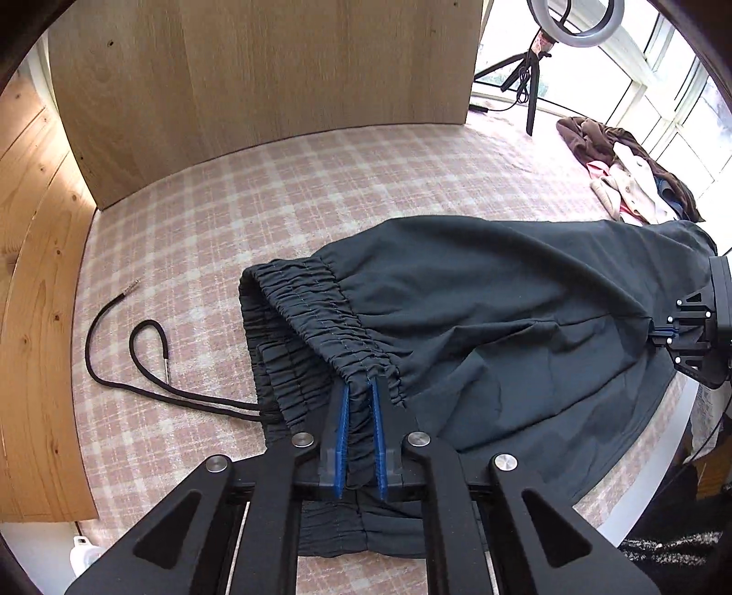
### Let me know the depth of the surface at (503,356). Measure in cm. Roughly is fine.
18

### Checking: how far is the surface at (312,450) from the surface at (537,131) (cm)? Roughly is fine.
65

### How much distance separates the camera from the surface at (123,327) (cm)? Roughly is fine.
19

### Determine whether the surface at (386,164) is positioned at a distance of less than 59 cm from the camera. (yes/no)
Yes

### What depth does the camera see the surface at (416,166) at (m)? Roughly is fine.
0.29

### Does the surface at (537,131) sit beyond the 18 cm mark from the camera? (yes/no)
Yes

